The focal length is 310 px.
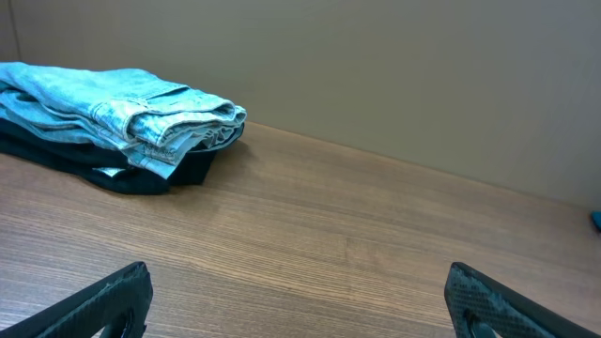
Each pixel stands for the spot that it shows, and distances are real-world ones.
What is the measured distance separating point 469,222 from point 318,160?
0.885ft

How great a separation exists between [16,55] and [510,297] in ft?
2.68

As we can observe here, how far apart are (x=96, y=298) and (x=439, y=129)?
0.63 m

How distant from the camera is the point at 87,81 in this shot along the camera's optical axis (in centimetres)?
37.9

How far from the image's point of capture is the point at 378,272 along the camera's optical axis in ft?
1.15

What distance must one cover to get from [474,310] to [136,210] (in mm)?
343

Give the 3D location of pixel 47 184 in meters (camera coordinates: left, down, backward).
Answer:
(0.282, 0.016, -0.335)

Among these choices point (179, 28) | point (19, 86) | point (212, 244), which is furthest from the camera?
point (179, 28)

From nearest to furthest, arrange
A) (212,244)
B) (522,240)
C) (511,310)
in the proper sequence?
(511,310) → (212,244) → (522,240)

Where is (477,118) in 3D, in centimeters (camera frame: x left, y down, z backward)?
(-34.1, -9.9, -58.6)

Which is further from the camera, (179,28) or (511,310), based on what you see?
(179,28)

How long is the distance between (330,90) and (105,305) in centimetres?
54.9

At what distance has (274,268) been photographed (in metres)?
0.32

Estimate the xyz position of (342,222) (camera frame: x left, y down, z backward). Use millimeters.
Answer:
(-56, 71, -414)

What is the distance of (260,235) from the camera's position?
352mm

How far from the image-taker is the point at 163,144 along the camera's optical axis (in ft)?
1.06

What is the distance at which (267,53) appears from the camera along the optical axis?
553 mm

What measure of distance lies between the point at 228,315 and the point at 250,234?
0.340ft

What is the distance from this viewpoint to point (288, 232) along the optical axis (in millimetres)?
369

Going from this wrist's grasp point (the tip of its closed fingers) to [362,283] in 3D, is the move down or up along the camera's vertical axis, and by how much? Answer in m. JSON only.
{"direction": "down", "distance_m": 0.089}

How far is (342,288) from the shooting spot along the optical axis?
316 millimetres

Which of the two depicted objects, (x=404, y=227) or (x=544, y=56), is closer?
(x=404, y=227)

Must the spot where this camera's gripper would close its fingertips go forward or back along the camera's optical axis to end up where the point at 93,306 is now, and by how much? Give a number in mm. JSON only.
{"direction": "back", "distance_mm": 26}

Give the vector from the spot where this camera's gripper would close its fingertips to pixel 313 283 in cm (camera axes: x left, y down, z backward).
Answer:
(-1.3, 8.3, -21.7)

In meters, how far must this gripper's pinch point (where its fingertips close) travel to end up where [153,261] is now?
0.24

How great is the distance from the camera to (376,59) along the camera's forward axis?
544 millimetres

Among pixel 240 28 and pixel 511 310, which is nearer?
pixel 511 310
